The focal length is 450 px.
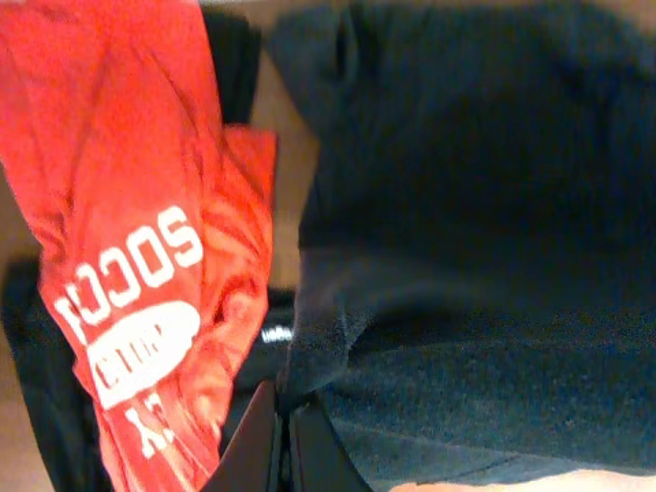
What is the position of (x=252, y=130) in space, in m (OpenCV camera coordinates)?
(-0.078, -0.117, 0.446)

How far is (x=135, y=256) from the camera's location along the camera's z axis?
408mm

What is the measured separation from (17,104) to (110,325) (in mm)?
261

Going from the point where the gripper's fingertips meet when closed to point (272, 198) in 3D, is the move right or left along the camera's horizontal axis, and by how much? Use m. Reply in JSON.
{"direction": "left", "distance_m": 0.047}

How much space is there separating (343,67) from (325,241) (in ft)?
0.58

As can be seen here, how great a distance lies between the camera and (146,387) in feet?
1.28

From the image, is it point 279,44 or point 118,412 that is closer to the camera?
point 118,412

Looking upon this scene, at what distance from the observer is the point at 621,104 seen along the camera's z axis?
42.8cm

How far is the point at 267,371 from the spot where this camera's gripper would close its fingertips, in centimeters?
33.9

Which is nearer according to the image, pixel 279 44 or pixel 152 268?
pixel 152 268

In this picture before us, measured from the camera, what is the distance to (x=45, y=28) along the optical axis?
0.44 meters

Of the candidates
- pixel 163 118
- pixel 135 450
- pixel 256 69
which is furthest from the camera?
pixel 256 69

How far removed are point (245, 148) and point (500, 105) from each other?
0.815ft

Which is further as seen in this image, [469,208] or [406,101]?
[406,101]

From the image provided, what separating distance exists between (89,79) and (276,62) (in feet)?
0.63

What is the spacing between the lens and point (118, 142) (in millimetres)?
419

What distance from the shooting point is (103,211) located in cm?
40.9

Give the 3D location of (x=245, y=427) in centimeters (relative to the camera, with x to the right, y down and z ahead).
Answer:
(-1.3, 2.9, 7.1)

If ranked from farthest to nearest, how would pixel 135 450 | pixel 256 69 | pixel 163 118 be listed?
pixel 256 69 → pixel 163 118 → pixel 135 450

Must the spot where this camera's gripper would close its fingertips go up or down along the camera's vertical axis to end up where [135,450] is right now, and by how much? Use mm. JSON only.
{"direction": "down", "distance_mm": 148}

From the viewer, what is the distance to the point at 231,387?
41.3cm

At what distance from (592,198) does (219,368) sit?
0.37 metres

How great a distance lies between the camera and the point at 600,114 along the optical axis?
42.8cm

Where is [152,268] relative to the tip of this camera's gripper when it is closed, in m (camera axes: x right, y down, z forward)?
(-0.158, -0.013, 0.313)

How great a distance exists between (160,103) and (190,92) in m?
0.03

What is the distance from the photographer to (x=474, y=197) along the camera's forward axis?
41.5cm

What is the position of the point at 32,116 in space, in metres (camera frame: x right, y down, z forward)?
(-0.310, -0.136, 0.439)
